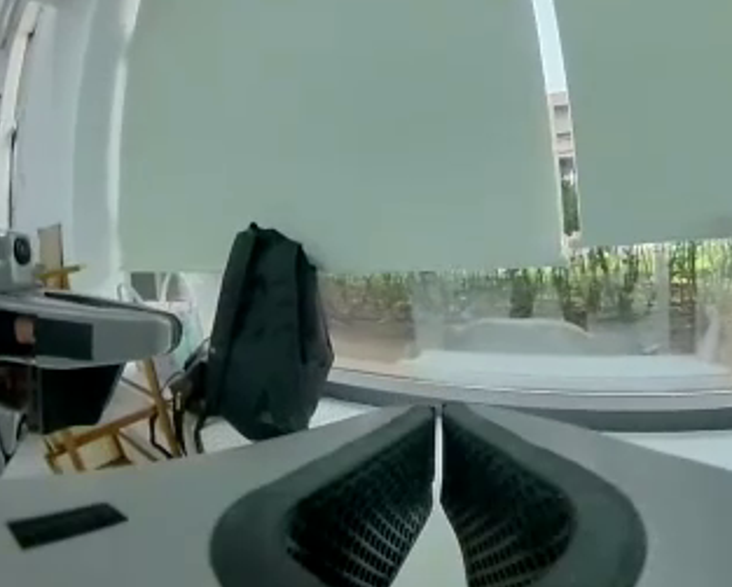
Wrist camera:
[request] depth of the point at (674, 211)
(Unit: centimetres) Number only.
[reply] 41
[request] Estimate how far the point at (330, 221) lies from the point at (199, 326) in the physical scene. (Unit: centimetres) Number only.
[reply] 59
[request] How far is the point at (230, 213) to the point at (527, 260) (centimetres)? Number only.
[reply] 80
[request] Between the point at (373, 298) and the point at (330, 221), which is at greater depth?
[reply] point at (373, 298)
[request] Which lies at the greater depth: the point at (230, 213) or the point at (527, 260)?
[reply] point at (230, 213)
[request] Please estimate how far the point at (373, 298) lies from the point at (674, 211). (Unit: centimetres) Number only.
[reply] 93
